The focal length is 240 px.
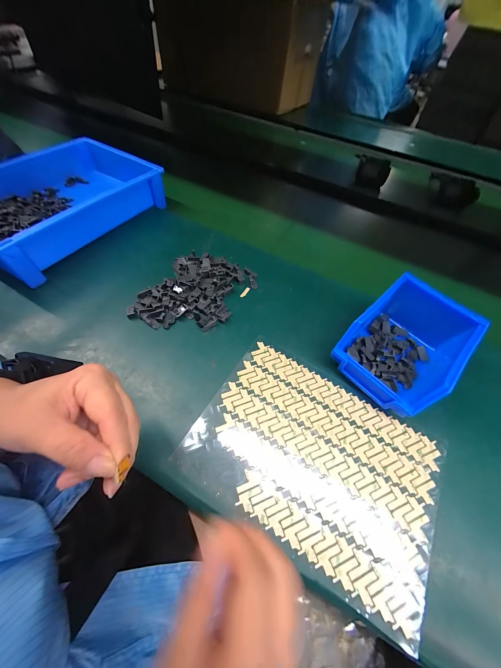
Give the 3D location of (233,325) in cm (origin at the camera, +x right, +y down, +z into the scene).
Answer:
(-2.5, -1.2, 33.6)

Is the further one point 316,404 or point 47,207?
point 47,207

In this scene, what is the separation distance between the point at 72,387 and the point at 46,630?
0.16m

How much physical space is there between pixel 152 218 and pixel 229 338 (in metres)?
0.29

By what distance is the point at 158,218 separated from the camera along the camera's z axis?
444 millimetres

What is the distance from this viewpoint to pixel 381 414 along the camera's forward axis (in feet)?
0.92

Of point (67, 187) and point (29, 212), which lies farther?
point (67, 187)

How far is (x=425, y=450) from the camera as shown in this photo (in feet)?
0.86

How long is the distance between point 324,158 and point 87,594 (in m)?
0.94

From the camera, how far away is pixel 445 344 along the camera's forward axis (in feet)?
1.00

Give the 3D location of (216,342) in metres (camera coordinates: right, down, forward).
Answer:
(-0.045, 0.012, 0.319)

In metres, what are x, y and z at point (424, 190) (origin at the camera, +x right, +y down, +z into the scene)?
(0.526, -0.432, 0.713)

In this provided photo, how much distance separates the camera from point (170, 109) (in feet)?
2.88

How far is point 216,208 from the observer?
19.94 inches

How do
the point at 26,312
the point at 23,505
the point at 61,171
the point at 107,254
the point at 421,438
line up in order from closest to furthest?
the point at 23,505 → the point at 421,438 → the point at 26,312 → the point at 107,254 → the point at 61,171

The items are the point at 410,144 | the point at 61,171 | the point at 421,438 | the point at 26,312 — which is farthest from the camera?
the point at 410,144

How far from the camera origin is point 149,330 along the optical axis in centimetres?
32.1

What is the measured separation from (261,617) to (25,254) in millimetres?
439

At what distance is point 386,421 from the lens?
0.903ft

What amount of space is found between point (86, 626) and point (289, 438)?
0.24m

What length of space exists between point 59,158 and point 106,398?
0.53 metres

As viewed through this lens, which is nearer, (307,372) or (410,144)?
(307,372)

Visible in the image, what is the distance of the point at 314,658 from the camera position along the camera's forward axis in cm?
41.1
